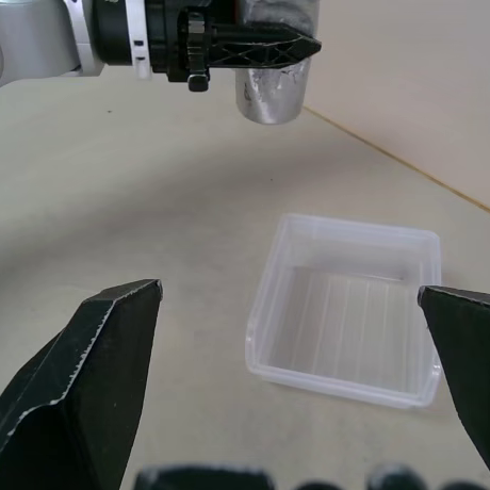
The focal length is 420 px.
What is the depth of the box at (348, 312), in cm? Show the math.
Physical size: about 10.9 cm
Edge pixels: (336, 395), (362, 223)
Size in the image = sqrt((362 - 336)^2 + (395 - 223)^2) = 174 px
Distance = focal length * physical size / size in the image = 420 * 10.9 / 174 = 26.3 cm
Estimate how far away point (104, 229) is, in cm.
34.4
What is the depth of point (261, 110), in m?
0.30
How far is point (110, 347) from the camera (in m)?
0.07
